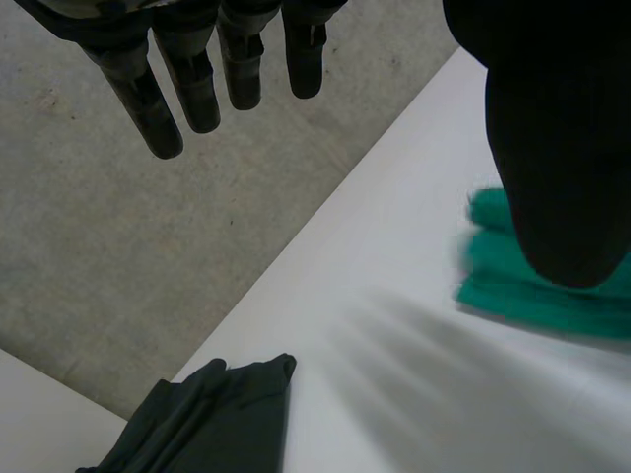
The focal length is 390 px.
Depth reading at the spot at pixel x=137, y=215? Answer in a sentence.
Answer:
That's 23.9 inches.
What's the range from the camera to the spot at pixel x=152, y=335? Tell me briefly.
Answer:
Roughly 25.1 inches from the viewpoint.
Which is more close to camera, the spot at pixel x=31, y=329 or the spot at pixel x=370, y=88? Answer in a sentence.
Answer:
The spot at pixel x=31, y=329 is closer.
Depth reading at the spot at pixel x=80, y=374? Tell me briefly.
Answer:
About 23.9 inches.
Would you say the spot at pixel x=199, y=244 sits under 40 inches away from the camera?
Answer:
Yes
please estimate depth for the spot at pixel x=240, y=267
Answer in a sentence.
Answer:
The spot at pixel x=240, y=267 sits about 26.4 inches away.
